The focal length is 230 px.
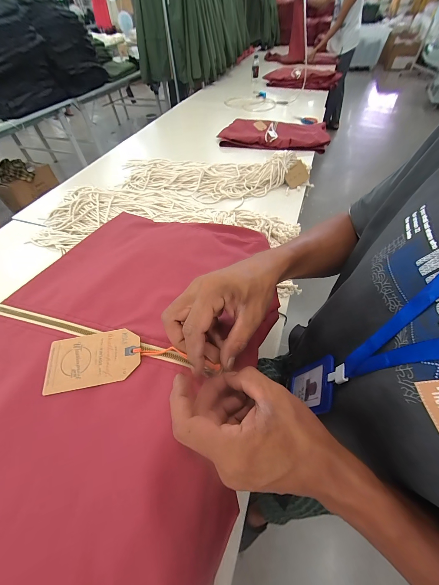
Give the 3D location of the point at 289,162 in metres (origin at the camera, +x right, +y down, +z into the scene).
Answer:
(0.318, -0.589, 1.043)

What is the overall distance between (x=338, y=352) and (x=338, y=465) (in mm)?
127

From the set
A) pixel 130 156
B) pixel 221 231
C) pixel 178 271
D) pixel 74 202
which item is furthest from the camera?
pixel 130 156

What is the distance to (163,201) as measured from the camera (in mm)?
985

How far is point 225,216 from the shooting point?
749 mm

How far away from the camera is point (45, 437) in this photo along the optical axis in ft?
0.715

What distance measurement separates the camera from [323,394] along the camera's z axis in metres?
0.272

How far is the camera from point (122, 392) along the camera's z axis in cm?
23.6

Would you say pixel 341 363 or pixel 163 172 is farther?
pixel 163 172

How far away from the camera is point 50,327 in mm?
284

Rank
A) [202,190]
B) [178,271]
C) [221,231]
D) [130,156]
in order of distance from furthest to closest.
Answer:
1. [130,156]
2. [202,190]
3. [221,231]
4. [178,271]

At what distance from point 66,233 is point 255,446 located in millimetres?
985

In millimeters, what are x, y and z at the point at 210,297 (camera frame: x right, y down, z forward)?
(-8, 5, 208)

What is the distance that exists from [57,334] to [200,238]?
25.3cm

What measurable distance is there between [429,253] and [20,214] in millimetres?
1333

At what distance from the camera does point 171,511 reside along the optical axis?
178 mm

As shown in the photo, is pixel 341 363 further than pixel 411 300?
Yes

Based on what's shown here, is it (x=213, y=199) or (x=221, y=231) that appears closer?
(x=221, y=231)

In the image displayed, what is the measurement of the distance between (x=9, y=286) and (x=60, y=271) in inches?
31.87

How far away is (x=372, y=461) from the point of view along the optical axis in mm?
223

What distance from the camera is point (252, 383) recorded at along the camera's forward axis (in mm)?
202

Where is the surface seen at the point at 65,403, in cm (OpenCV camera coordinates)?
(-15.7, 11.3, 23.4)

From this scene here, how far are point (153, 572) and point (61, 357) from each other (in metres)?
0.203
